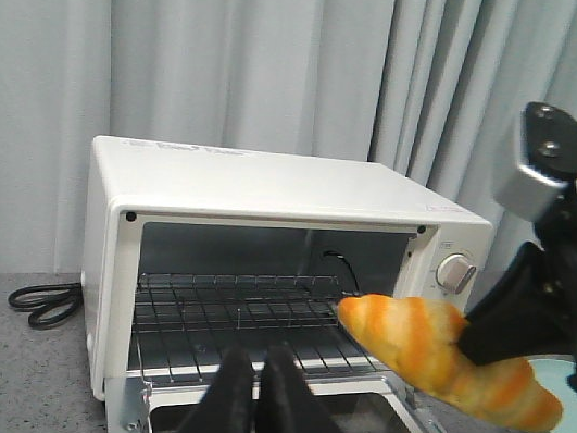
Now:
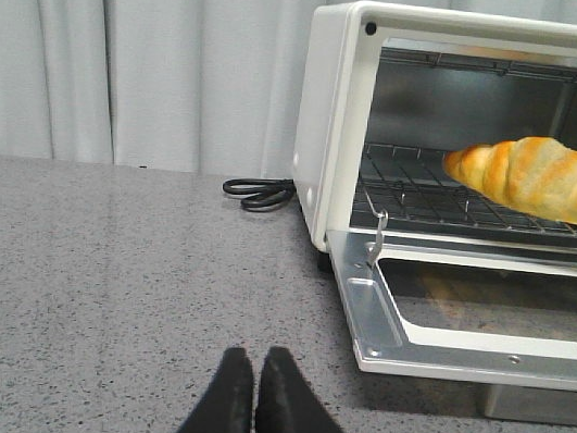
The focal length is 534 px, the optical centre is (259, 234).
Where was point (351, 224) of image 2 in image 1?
[129, 367]
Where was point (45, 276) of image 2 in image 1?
out of view
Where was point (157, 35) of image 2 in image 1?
out of view
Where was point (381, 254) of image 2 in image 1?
[154, 402]
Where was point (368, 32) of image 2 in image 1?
[129, 219]
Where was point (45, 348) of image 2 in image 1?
out of view
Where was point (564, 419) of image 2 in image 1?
out of view
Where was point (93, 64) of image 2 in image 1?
out of view
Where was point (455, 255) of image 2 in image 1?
hidden
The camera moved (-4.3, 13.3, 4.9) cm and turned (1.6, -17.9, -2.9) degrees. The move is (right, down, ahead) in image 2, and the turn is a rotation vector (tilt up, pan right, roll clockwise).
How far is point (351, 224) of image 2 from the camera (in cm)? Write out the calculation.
Match in image 1: (129, 367)
Lens distortion: small
Without the rotation = (129, 367) rotated by (-1.6, 17.9, 2.9) degrees = (291, 377)
Parallax in y = 377 − 224 = 153 px
Pixels from centre = 377 − 234 = 143 px
Depth = (focal length × move down − pixels from centre × move ahead) / parallax = (534 × 13.3 − 143 × 4.9) / 153 = (7102.2 − 700.7) / 153 = 6401.5 / 153 = 41.8 cm
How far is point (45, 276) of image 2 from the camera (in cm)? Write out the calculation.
Match in image 1: out of view, so can't triangulate
Estimated depth ≈ 39.1 cm
